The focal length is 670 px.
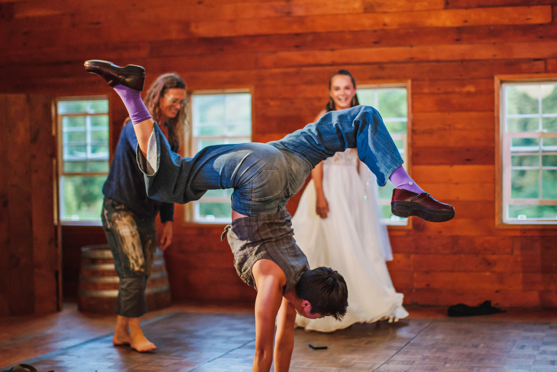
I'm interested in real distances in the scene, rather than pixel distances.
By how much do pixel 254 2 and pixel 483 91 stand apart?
227 centimetres

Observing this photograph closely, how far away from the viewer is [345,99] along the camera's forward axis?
4.88 metres

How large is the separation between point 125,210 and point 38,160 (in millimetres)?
1863

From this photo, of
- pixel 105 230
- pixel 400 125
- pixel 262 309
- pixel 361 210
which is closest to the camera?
pixel 262 309

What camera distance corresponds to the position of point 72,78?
6.81 meters

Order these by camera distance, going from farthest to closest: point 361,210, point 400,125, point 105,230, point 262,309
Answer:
1. point 400,125
2. point 361,210
3. point 105,230
4. point 262,309

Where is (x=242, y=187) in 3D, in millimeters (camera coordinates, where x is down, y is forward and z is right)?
(6, 2841, -152)

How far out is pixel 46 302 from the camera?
586cm

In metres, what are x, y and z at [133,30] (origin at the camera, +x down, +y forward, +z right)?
(-1.52, 6.66, -1.42)

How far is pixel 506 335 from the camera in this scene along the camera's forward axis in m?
4.60

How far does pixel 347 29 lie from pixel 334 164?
62.2 inches

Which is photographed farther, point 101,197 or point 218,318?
point 101,197

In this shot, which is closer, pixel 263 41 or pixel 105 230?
pixel 105 230

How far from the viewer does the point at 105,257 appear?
5.71 meters

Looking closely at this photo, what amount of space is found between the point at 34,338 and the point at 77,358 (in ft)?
2.65

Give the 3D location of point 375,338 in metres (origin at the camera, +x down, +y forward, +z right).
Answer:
(1.06, 4.62, 0.68)

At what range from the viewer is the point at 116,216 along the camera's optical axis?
14.3 ft

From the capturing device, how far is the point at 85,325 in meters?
5.29

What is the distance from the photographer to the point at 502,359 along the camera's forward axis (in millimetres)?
3937

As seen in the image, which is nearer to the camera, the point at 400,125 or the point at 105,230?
the point at 105,230

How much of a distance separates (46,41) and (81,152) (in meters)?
1.16

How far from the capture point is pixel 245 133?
21.3 ft

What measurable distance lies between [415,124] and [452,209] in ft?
10.6
